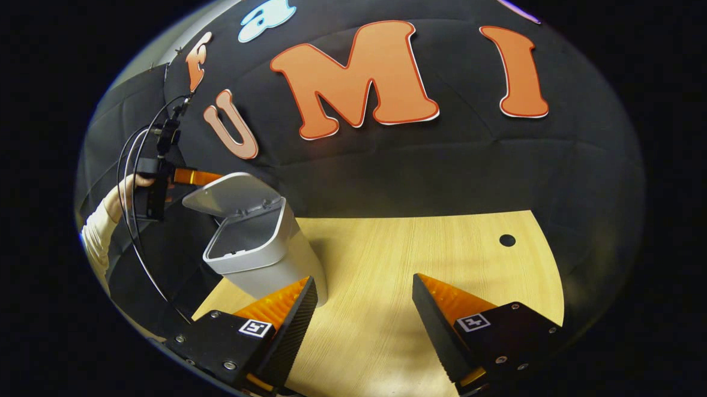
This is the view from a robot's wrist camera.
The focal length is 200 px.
camera depth of the point at (294, 176) (inches)	26
estimated depth of the point at (332, 260) (inches)	22
camera depth of the point at (290, 98) (inches)	18
estimated depth of the point at (439, 266) (inches)	18
camera depth of the wooden table @ (428, 259) (inches)	19
range to the point at (305, 296) (inches)	5
the point at (294, 176) / the point at (249, 296) distance (inches)	20
